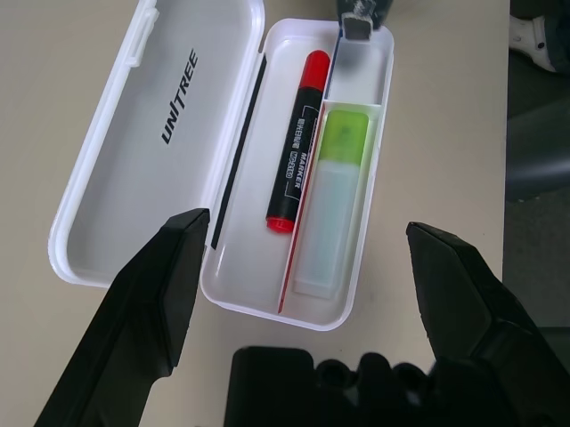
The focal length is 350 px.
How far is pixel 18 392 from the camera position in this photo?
214 mm

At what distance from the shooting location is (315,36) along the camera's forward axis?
24.6 cm

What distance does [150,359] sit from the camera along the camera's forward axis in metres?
0.08

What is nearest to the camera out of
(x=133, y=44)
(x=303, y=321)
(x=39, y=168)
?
(x=133, y=44)

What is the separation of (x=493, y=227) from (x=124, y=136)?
197mm

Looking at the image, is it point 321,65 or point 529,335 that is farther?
point 321,65

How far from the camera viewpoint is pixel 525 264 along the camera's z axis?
3.172ft

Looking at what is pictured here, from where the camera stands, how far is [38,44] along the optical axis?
30.4cm

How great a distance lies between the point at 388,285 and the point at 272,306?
0.07 metres

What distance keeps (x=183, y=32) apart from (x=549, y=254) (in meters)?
1.13

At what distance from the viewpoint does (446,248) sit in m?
0.10

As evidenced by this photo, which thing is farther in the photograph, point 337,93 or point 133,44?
point 337,93

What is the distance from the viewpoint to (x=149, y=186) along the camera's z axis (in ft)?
0.55

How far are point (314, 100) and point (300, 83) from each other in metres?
0.02

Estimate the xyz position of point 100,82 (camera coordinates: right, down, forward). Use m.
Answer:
(-0.147, -0.106, 0.277)

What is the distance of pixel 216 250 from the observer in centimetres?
21.3

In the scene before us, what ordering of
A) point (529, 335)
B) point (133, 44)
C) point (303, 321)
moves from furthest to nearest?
1. point (303, 321)
2. point (133, 44)
3. point (529, 335)

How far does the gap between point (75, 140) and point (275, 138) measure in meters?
0.16

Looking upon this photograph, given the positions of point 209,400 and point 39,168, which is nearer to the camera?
point 209,400

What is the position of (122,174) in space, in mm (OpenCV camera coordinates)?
(-71, -18, 152)

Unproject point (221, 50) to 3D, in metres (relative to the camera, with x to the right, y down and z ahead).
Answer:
(-0.039, -0.100, 0.212)

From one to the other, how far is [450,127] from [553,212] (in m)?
1.02

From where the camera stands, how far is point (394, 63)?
0.24 metres
